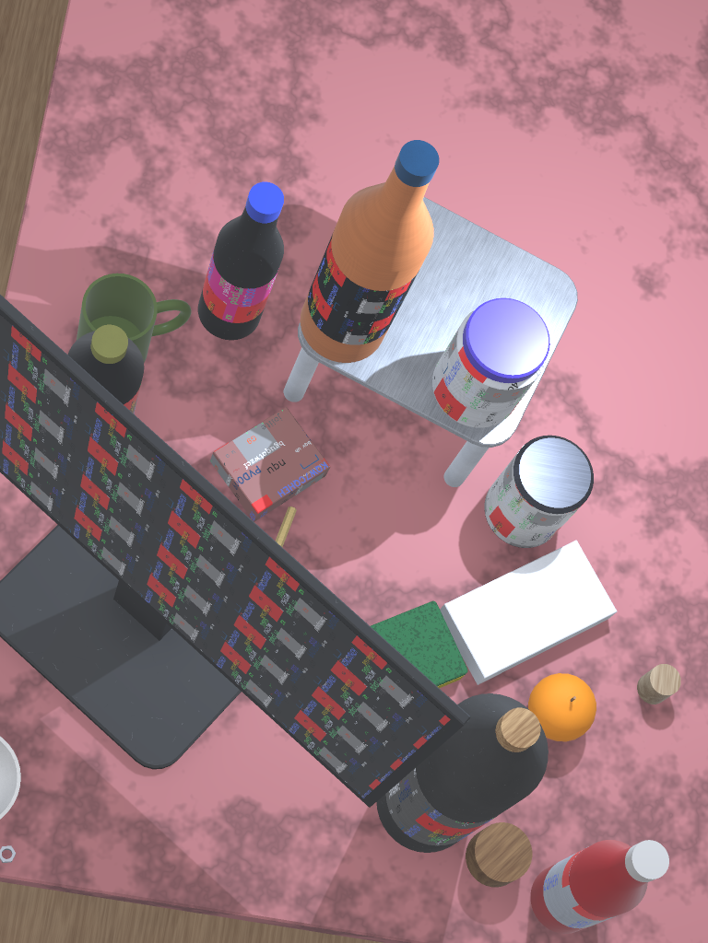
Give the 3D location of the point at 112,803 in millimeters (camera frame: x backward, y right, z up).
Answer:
(-1672, -206, -284)

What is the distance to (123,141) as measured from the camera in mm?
1886

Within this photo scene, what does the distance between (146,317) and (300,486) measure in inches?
8.20

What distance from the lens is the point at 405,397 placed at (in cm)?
170.5

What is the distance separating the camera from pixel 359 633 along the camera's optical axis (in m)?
1.32

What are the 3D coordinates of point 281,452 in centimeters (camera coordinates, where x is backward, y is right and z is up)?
(-178.1, -6.6, 1.7)

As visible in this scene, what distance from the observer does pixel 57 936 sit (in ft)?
7.50

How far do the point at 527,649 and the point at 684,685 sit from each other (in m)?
0.16

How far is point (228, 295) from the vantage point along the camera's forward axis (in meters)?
1.75

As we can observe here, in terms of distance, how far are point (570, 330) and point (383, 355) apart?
27.2 cm

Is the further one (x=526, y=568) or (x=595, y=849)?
(x=526, y=568)

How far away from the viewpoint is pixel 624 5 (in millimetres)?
2052

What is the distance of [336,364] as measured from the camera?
5.587 feet

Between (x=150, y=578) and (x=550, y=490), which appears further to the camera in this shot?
(x=550, y=490)

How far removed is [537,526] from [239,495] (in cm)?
27.1

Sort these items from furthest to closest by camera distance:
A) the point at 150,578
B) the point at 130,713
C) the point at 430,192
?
the point at 430,192 > the point at 130,713 > the point at 150,578

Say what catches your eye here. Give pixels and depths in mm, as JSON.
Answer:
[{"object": "bottle", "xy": [371, 260], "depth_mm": 1526}]

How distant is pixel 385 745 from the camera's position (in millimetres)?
1458
